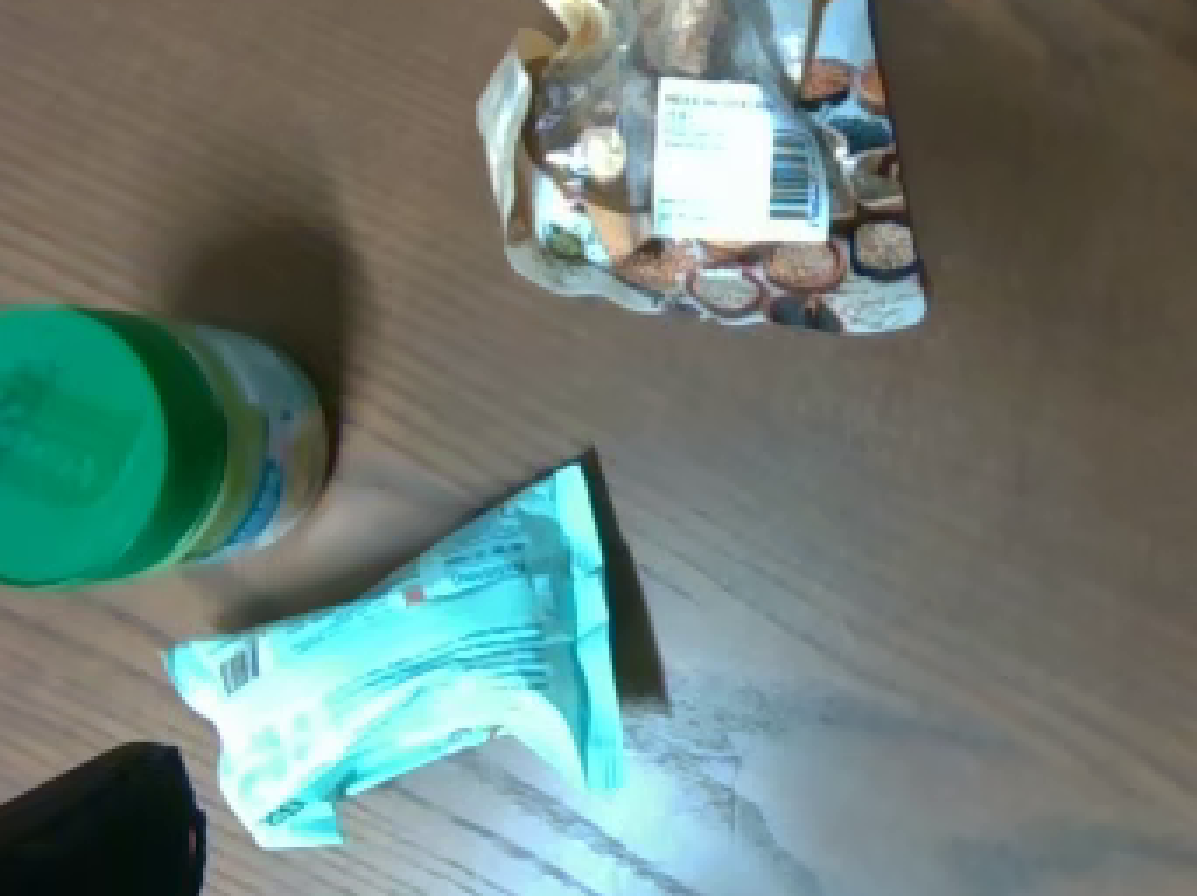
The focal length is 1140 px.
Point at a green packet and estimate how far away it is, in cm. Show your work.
Position in the image: (460, 656)
Opposite edges: (221, 790), (608, 618)
Span in pixels = √((608 - 221)² + (790 - 618)²) = 424 px
True span ≈ 11.0 cm
Distance from the camera = focal length × true span / span in pixels = 1140 × 11.0 / 424 = 29.6 cm
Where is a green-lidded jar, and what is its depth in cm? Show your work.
Position in the image: (117, 449)
Opposite edges: (117, 313), (117, 579)
Span in pixels = 579 - 313 = 266 px
True span ≈ 6.1 cm
Distance from the camera = focal length × true span / span in pixels = 1140 × 6.1 / 266 = 26.1 cm
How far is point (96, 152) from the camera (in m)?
0.348
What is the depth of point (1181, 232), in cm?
31.3
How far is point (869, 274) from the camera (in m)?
0.313
